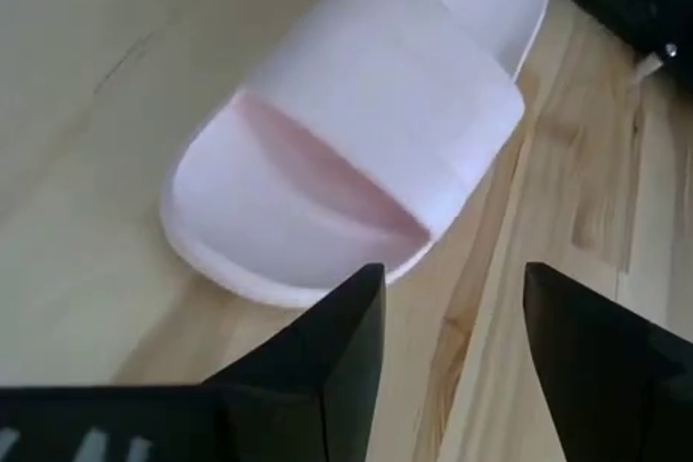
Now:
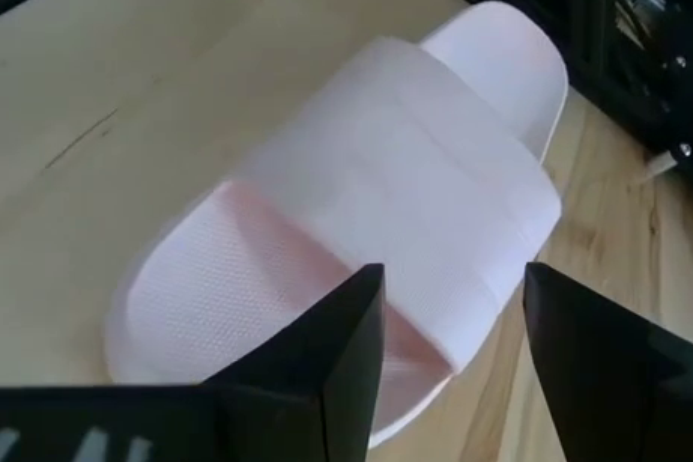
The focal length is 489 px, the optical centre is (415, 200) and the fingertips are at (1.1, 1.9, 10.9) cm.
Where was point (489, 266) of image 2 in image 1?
[460, 159]
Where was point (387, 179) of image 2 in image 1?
[370, 86]
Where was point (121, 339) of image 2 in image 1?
[172, 214]
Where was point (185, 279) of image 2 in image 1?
[216, 170]
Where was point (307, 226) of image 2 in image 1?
[308, 126]
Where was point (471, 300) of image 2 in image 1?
[445, 185]
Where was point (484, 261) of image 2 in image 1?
[456, 155]
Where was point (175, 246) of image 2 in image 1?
[204, 143]
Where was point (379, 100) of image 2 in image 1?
[358, 19]
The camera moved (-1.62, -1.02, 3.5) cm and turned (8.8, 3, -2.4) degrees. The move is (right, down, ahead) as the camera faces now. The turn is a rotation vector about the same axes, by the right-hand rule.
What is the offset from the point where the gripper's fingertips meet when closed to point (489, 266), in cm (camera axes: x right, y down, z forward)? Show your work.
Match in image 1: (460, 159)
Lens distortion: small
Without the rotation = (460, 159) rotated by (-8.8, -3, 2.4) degrees = (434, 236)
Shift in x = 434 - 489 = -55 px
Pixels from centre = 434 - 415 = 19 px
Depth = (focal length * move right - pixels from centre * move ahead) / shift = (489 * (-1.62) - 19 * 3.5) / (-55) = (-792.18 - 66.5) / (-55) = -858.68 / (-55) = 15.6 cm
Right of the camera = (x - centre x) * depth / focal length = (489 - 415) * 15.6 / 489 = 2.4 cm
Down from the camera = (y - centre y) * depth / focal length = (266 - 200) * 15.6 / 489 = 2.1 cm
From the fingertips = (right, down, depth) - fingertips = (2.4, 2.1, 15.6) - (1.1, 1.9, 10.9) = (1.3, 0.2, 4.7) cm
If I closed now, would that point be between the fingertips? no
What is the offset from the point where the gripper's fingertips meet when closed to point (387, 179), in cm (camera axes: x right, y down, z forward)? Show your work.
Match in image 1: (370, 86)
Lens distortion: small
Without the rotation = (370, 86) rotated by (-8.8, -3, 2.4) degrees = (349, 160)
Shift in x = 349 - 387 = -38 px
Pixels from centre = 349 - 415 = -66 px
Depth = (focal length * move right - pixels from centre * move ahead) / shift = (489 * (-1.62) - (-66) * 3.5) / (-38) = (-792.18 - (-231)) / (-38) = -561.18 / (-38) = 14.8 cm
Right of the camera = (x - centre x) * depth / focal length = (387 - 415) * 14.8 / 489 = -0.8 cm
Down from the camera = (y - centre y) * depth / focal length = (179 - 200) * 14.8 / 489 = -0.6 cm
From the fingertips = (right, down, depth) - fingertips = (-0.8, -0.6, 14.8) - (1.1, 1.9, 10.9) = (-1.9, -2.5, 3.9) cm
If I closed now, would that point be between the fingertips? no
